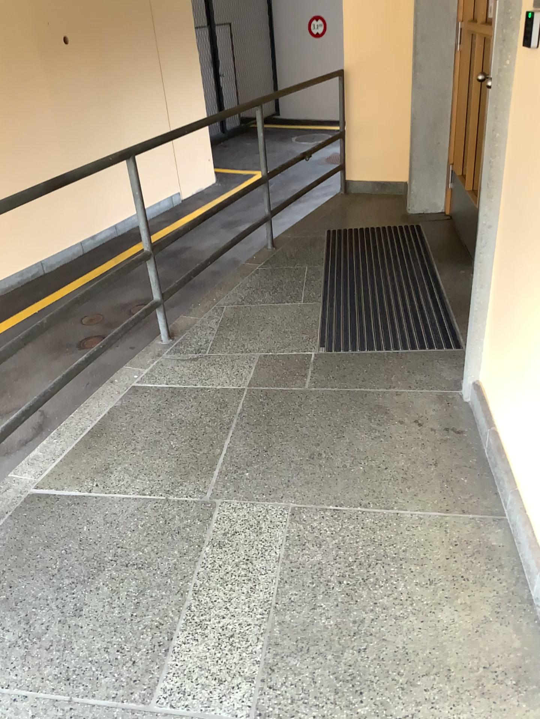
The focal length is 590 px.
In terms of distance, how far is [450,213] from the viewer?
4.26 m

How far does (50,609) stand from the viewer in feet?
5.46

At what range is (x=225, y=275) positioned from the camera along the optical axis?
3.67m

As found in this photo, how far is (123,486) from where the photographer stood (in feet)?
6.88

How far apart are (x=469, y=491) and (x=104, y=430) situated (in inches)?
56.3

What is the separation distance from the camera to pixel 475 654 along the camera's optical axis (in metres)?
1.45

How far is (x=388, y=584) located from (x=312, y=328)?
1554 millimetres

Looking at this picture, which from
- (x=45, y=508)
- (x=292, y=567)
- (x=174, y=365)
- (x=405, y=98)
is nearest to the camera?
(x=292, y=567)

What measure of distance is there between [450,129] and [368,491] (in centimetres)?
281

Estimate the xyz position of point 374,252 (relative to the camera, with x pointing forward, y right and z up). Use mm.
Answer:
(3803, 673, 633)

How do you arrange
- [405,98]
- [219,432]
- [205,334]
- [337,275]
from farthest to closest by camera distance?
[405,98]
[337,275]
[205,334]
[219,432]

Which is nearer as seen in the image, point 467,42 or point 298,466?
point 298,466

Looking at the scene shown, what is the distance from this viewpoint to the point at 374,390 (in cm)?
246

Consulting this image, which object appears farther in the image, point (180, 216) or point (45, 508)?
point (180, 216)

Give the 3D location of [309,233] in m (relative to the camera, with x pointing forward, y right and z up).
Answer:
(4.26, 0.29, 0.85)

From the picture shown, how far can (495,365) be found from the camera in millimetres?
2109

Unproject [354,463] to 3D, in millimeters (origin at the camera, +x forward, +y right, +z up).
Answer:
(2090, 301, -393)

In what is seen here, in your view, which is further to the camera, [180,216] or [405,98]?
[405,98]

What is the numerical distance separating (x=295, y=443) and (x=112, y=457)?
0.70 m

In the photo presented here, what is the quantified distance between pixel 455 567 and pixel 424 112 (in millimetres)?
3235

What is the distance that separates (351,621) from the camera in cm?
155

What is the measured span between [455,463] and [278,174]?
265 centimetres

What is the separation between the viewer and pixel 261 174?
149 inches
